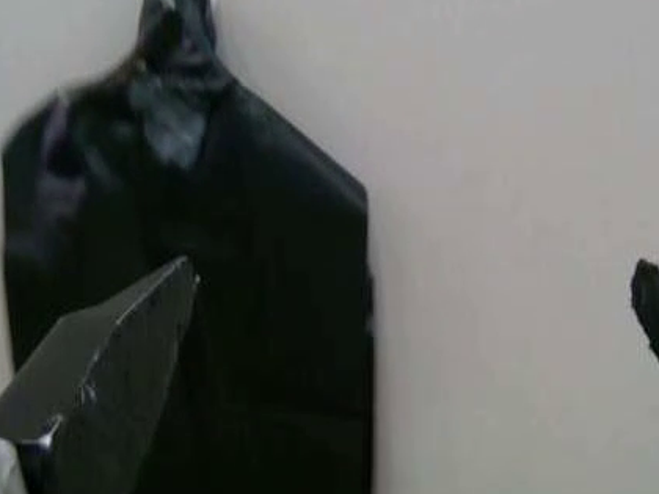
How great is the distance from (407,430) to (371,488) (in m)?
0.049

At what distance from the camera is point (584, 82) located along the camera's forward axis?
1.190ft

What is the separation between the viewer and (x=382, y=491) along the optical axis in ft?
1.471

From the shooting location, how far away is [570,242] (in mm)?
382

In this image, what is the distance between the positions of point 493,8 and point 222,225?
9.28 inches

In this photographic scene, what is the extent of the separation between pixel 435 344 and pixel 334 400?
0.090 metres

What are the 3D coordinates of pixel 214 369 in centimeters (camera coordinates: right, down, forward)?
(-9.4, 7.5, 42.3)

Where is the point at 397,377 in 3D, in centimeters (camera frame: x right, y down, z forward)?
(5.8, 8.2, 42.7)

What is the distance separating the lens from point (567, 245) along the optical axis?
0.383m

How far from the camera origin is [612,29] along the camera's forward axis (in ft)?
1.160

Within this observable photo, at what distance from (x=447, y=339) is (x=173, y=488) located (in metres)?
0.257

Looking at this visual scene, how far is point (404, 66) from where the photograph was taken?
1.267 ft

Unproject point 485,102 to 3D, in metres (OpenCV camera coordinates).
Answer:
(0.117, -0.081, 0.379)

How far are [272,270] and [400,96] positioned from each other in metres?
0.141

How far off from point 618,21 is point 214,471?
16.21 inches

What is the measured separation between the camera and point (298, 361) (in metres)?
0.405

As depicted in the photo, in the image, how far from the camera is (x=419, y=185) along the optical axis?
1.306ft

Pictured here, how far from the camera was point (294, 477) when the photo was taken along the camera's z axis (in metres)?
0.423
